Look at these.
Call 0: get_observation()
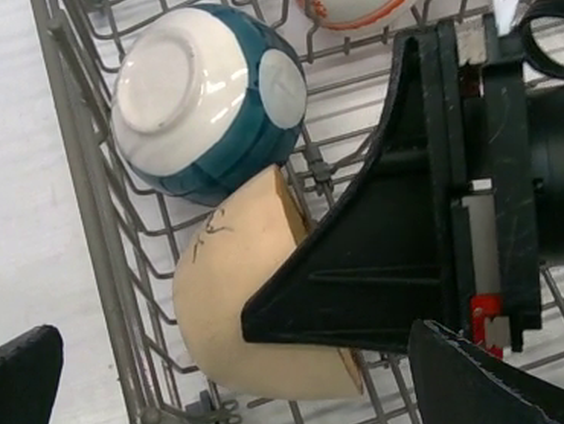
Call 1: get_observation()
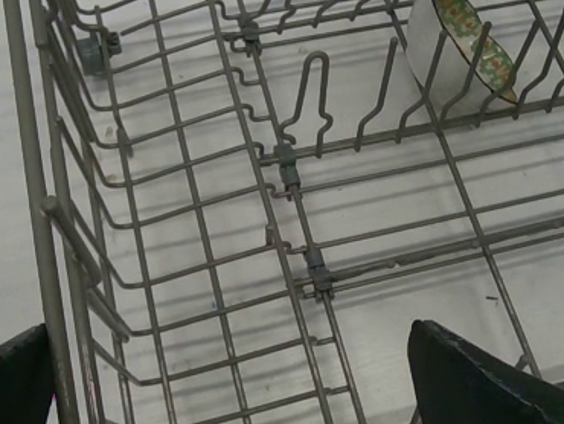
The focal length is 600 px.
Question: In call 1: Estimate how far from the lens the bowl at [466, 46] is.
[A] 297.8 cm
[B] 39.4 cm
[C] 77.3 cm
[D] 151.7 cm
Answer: B

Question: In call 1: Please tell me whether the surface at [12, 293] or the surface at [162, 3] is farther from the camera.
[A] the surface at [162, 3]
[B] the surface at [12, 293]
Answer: A

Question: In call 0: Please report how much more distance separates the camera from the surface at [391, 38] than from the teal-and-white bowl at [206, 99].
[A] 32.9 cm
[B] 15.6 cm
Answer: B

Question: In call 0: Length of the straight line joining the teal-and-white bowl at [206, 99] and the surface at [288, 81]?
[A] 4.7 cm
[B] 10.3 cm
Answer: A

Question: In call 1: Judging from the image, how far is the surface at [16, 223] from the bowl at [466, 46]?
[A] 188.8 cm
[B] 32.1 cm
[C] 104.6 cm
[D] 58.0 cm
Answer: B

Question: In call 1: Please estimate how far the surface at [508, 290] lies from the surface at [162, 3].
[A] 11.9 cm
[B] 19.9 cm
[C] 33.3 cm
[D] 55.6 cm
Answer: C

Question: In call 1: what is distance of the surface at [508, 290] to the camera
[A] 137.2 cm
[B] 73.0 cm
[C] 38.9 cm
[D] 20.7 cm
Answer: C

